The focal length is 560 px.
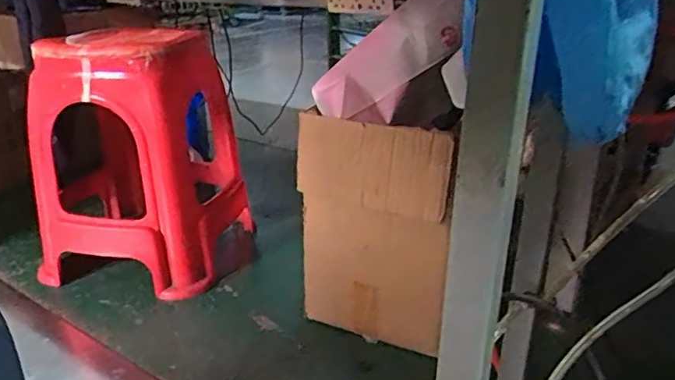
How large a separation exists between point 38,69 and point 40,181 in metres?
0.217

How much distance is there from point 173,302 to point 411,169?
1.877ft

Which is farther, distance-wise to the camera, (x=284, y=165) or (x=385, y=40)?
(x=284, y=165)

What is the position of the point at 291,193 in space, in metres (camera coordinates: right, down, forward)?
(-0.180, 0.012, 2.176)

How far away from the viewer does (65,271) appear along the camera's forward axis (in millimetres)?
1135

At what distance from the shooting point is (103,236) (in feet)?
3.545

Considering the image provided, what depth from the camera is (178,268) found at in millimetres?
1102

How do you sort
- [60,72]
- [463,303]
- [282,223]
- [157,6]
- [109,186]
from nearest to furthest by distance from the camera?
[463,303] < [60,72] < [109,186] < [157,6] < [282,223]

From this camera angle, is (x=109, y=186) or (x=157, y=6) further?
(x=157, y=6)

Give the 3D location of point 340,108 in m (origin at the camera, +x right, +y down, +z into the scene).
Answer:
(0.004, -0.127, 0.876)

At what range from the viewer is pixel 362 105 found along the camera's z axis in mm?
881

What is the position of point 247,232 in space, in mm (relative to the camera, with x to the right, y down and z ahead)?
(-226, 108, 1401)

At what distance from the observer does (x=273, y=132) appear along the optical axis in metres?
2.235

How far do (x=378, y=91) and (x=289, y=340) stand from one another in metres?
0.447

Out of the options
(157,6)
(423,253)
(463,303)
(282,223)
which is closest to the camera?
(463,303)

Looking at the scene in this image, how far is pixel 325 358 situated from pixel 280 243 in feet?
4.040

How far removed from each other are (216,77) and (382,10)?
15.96 inches

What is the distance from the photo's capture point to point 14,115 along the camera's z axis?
167.0cm

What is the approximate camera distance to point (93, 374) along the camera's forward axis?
90.1 cm

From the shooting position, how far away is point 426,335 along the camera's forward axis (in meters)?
0.884

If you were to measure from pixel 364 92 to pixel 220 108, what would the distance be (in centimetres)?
53.3

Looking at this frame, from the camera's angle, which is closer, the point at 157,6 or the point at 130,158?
the point at 130,158

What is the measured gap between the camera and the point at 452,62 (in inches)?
26.38
